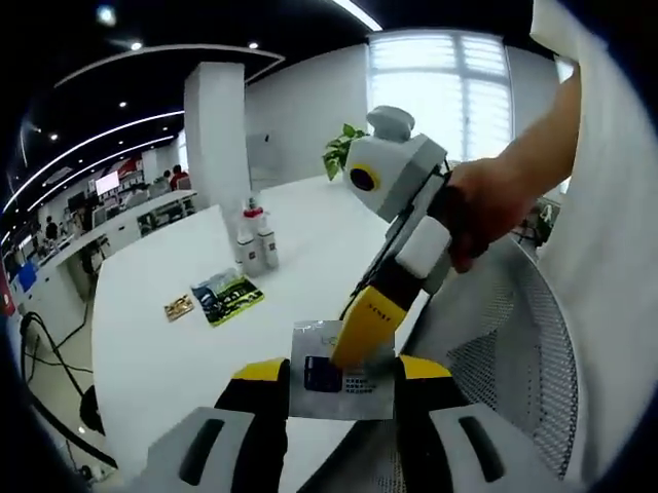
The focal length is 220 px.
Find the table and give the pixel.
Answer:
(154, 349)

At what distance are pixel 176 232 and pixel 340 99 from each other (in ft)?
8.41

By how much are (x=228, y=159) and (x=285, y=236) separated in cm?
256.5

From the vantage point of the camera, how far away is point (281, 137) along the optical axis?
113.40 inches

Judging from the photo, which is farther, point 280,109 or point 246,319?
point 280,109

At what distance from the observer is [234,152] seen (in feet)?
8.02

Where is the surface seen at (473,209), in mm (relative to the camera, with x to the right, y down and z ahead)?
(100, -38, 137)

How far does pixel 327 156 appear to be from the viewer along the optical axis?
1.19 metres

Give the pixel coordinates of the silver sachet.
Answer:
(337, 404)

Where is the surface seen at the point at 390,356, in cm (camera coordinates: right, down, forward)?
(2.8, 5.2, 10.8)

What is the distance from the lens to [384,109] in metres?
0.14

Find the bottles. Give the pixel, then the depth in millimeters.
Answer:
[250, 241], 403 millimeters

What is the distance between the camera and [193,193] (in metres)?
1.98

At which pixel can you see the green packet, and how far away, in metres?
(228, 298), 0.369 metres

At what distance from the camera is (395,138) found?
5.71 inches

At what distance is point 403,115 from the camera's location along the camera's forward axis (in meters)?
0.14

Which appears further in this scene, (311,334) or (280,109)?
(280,109)

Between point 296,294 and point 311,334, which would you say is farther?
point 296,294

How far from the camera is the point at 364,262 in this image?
474mm

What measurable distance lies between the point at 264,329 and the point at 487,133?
2.63m

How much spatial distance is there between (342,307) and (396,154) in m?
0.27
